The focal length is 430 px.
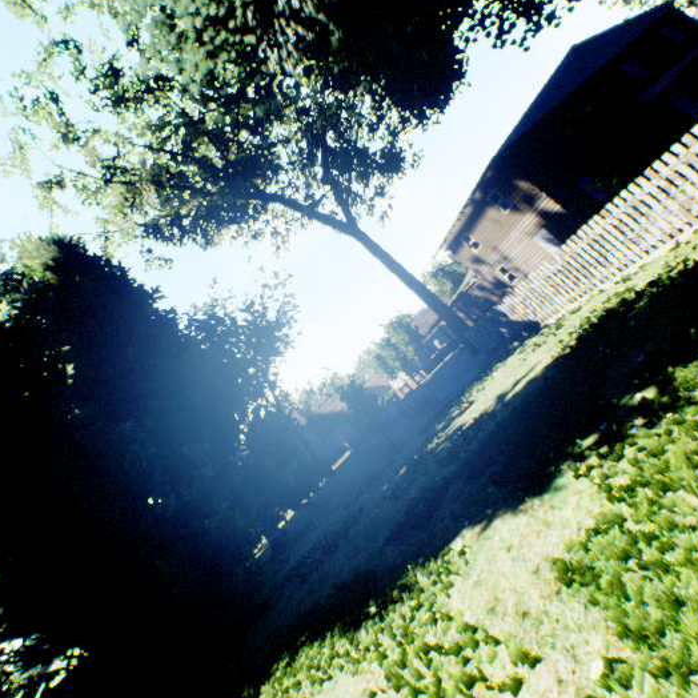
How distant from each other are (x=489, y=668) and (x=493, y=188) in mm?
27805

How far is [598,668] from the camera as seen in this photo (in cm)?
219

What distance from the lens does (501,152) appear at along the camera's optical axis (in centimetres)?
2488

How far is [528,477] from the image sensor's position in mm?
4830

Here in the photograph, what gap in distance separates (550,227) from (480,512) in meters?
24.7

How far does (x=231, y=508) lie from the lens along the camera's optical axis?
2251cm

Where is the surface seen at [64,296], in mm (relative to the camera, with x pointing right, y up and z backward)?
(-17394, 3250, -25049)

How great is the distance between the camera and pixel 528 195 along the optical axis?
25.1 meters

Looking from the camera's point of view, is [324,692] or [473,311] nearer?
[324,692]

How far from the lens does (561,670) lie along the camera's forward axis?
8.08ft

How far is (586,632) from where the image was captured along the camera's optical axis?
253 cm

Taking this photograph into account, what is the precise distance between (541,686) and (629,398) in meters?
2.93

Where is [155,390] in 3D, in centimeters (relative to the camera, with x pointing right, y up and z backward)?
(-1151, -243, -2484)

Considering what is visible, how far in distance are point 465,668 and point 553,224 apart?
87.3 ft

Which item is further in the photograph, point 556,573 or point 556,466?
point 556,466

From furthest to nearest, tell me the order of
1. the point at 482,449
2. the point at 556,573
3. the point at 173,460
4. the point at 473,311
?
1. the point at 473,311
2. the point at 173,460
3. the point at 482,449
4. the point at 556,573

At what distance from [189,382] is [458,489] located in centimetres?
2036

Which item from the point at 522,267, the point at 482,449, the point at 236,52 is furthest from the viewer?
the point at 522,267

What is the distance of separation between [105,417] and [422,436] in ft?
64.9

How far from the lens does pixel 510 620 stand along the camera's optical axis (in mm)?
3136

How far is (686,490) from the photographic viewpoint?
9.11ft

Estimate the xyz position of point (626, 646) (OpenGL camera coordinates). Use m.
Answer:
(1.37, -1.47, -2.27)

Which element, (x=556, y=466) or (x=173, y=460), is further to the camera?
(x=173, y=460)
